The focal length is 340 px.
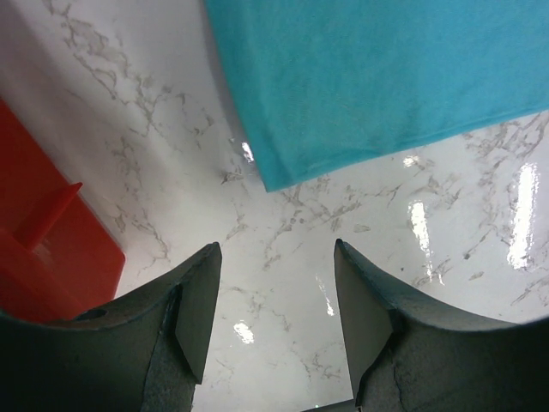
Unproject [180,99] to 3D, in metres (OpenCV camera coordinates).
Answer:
(-0.046, -0.050, 0.156)

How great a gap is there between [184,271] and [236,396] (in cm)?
26.4

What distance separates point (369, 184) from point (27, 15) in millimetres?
174

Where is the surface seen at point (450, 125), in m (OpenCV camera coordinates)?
(0.088, -0.042, 0.171)

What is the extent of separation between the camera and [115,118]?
0.159 meters

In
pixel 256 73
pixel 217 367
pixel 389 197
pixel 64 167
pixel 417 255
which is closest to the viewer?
pixel 256 73

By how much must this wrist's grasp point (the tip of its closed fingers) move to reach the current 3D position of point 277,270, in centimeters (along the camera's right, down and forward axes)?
(0.0, 2.4, 7.5)

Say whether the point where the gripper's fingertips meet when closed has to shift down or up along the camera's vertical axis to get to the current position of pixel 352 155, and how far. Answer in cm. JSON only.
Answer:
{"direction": "up", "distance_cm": 4.6}

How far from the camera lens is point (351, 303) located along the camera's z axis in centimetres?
11.5

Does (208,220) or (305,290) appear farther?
(305,290)

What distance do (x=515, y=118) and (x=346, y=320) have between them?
14.1 centimetres

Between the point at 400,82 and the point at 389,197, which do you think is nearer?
the point at 400,82

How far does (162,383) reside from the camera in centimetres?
7.6

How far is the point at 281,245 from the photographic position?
0.696ft

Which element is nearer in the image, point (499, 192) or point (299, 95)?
point (299, 95)

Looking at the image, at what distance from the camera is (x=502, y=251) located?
0.229m

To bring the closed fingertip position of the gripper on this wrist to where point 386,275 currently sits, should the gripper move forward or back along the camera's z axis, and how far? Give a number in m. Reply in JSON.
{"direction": "back", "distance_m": 0.045}

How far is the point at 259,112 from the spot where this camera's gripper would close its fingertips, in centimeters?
6.5

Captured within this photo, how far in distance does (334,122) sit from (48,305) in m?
0.142

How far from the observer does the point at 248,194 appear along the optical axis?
7.43 inches

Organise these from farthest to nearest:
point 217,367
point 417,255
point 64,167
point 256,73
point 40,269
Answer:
point 217,367 → point 417,255 → point 64,167 → point 256,73 → point 40,269

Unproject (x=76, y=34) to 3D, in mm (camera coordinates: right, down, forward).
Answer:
(-84, -71, 138)

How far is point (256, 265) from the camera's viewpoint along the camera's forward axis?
0.221 meters

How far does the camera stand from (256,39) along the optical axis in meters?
0.142

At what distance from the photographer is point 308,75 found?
152mm

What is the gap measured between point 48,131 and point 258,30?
4.36 inches

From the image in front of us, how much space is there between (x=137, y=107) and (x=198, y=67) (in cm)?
3.5
